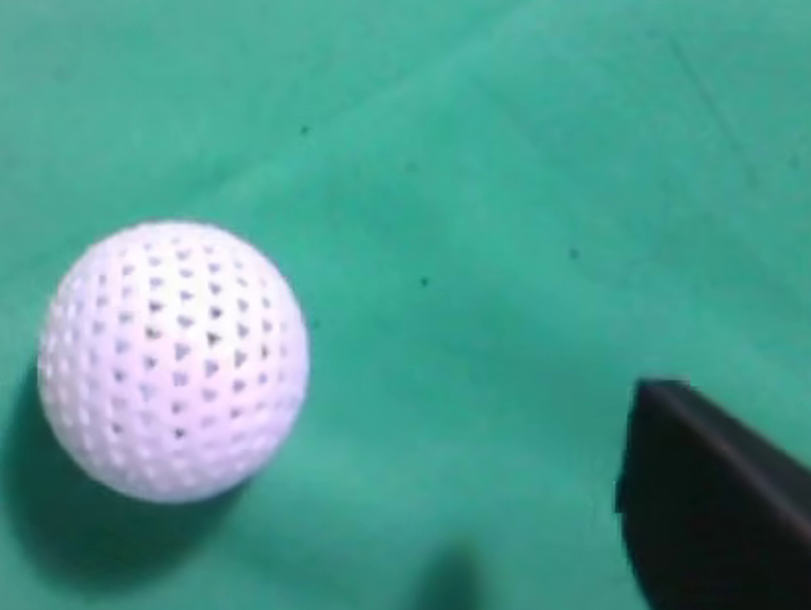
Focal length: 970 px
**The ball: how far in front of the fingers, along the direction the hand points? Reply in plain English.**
The approach depth from the fingertips to the ball is about 0.011 meters.

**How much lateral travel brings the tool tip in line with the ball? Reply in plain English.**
The left/right displacement of the ball relative to the tool tip is 0.016 meters left.

